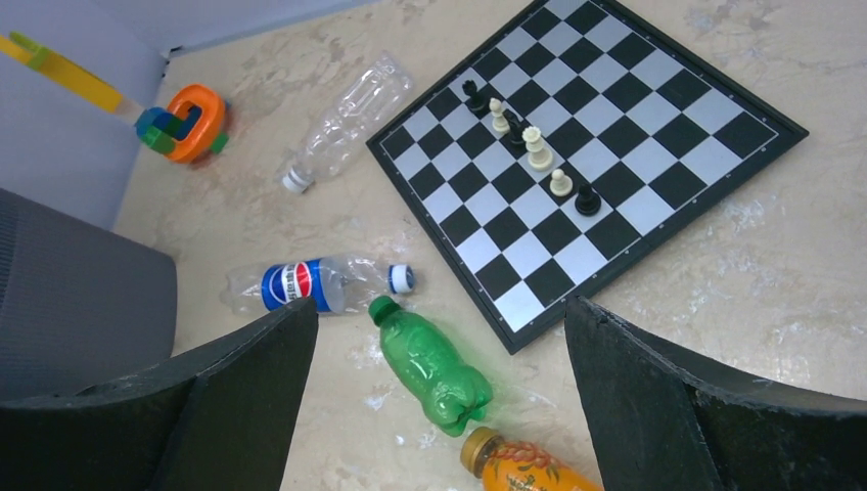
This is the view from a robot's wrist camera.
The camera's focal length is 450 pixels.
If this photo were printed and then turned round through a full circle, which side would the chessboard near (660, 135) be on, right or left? right
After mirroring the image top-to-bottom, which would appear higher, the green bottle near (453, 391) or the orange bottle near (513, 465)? the orange bottle
